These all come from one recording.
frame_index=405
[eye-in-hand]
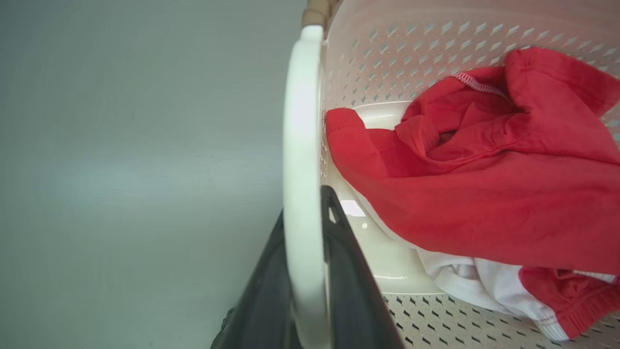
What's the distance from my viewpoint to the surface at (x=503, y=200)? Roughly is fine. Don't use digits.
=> fifteen centimetres
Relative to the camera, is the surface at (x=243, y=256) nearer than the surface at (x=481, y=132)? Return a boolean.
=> false
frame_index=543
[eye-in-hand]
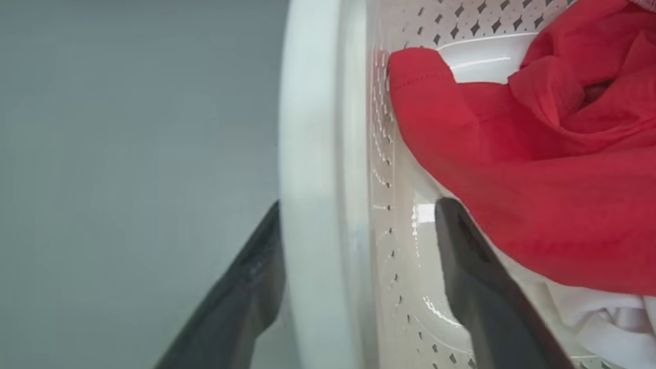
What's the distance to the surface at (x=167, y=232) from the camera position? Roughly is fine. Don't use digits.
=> twenty-five centimetres
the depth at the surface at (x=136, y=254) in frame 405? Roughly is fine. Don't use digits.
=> thirty-two centimetres
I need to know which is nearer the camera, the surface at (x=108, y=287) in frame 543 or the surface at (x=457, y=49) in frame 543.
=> the surface at (x=457, y=49) in frame 543
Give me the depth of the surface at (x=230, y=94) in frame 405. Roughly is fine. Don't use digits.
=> thirty-four centimetres
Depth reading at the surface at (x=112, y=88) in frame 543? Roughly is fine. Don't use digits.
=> twenty-six centimetres
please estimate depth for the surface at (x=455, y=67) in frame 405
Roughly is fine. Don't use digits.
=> nineteen centimetres
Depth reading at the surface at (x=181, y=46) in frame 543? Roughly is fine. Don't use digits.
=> twenty-six centimetres
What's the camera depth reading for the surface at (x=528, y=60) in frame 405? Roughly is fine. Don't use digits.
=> seventeen centimetres
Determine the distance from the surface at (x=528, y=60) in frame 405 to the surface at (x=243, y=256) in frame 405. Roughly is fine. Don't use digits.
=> thirty-five centimetres
